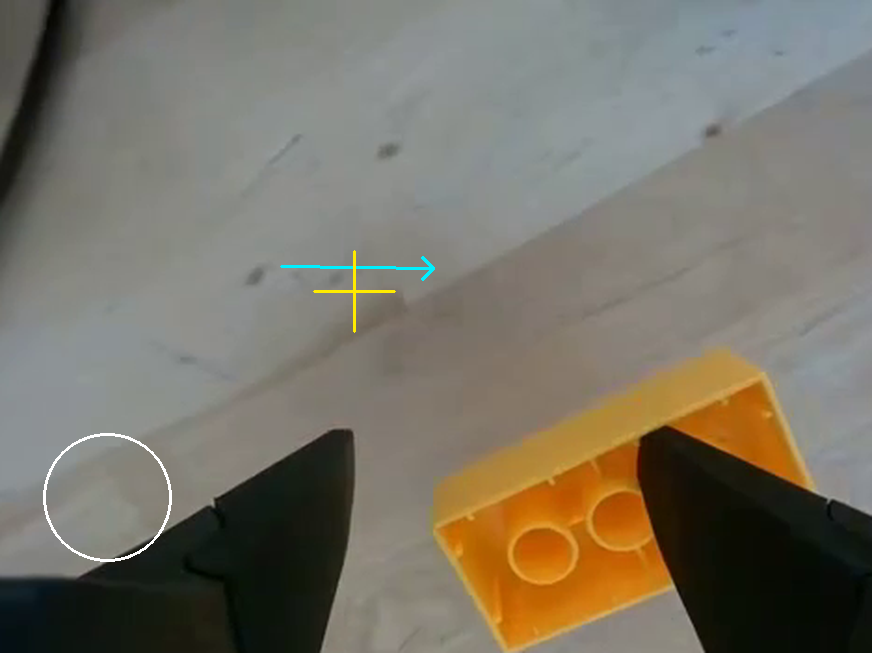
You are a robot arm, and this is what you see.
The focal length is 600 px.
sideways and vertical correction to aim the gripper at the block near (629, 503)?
The move is 0.025 m right and 0.010 m down.
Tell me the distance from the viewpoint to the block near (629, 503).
It's about 0.110 m away.
